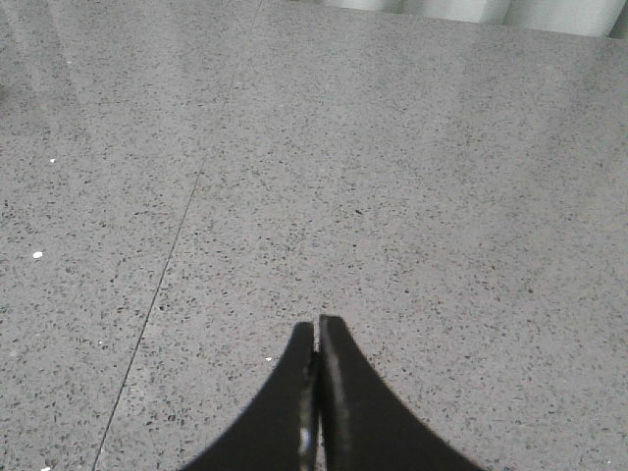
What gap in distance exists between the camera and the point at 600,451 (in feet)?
0.828

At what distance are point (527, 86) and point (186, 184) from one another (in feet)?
1.210

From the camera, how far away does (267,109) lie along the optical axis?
0.439 meters

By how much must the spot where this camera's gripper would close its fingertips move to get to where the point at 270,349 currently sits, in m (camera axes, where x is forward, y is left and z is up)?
(0.158, 0.026, -0.039)

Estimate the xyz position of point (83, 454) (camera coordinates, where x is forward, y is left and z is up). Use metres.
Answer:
(0.230, 0.107, -0.109)

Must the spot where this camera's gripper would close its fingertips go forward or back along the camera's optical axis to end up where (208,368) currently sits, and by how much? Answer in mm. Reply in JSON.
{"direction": "forward", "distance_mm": 147}

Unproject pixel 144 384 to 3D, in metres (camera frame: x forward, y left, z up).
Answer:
(0.255, 0.087, -0.084)

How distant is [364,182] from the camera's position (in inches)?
15.03

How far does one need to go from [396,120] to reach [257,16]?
236mm

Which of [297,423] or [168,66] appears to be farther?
[168,66]

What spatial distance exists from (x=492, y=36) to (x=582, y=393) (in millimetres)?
448

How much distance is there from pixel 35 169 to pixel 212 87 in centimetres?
17.0

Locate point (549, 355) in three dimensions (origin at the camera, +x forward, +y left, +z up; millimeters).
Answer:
(289, -141, -78)

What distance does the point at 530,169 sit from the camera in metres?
0.412

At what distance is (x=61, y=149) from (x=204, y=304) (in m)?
0.186

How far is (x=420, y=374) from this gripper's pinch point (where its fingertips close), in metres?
0.175

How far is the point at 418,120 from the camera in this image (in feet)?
1.471

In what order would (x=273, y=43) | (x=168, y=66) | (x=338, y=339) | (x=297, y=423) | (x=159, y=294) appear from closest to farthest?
(x=297, y=423) < (x=338, y=339) < (x=159, y=294) < (x=168, y=66) < (x=273, y=43)

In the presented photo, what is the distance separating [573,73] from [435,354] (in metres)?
0.414

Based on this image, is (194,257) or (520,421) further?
(194,257)

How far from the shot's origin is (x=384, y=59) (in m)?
0.522

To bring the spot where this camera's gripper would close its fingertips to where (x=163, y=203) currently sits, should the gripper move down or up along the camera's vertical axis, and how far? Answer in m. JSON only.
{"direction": "up", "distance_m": 0.047}

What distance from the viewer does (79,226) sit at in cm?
32.5

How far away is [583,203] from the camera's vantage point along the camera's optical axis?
0.388 meters

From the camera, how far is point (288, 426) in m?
0.071

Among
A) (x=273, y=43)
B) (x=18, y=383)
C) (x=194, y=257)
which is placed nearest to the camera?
(x=18, y=383)

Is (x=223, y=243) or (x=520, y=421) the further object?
(x=223, y=243)
